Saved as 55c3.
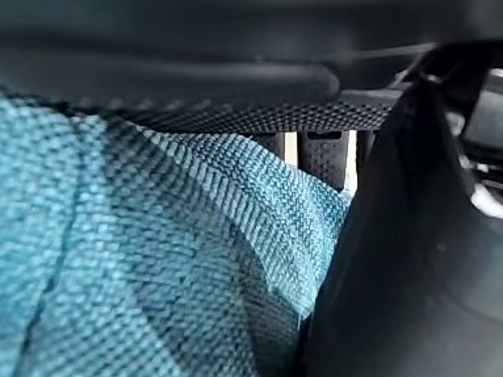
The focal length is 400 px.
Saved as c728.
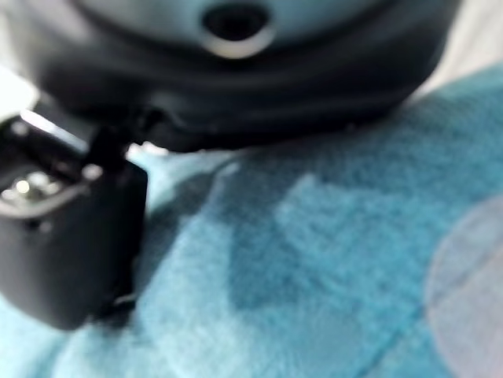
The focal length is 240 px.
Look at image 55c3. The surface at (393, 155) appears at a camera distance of 2.5 in.
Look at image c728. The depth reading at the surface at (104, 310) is 2.8 in.
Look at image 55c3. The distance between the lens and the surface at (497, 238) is 1.9 in.
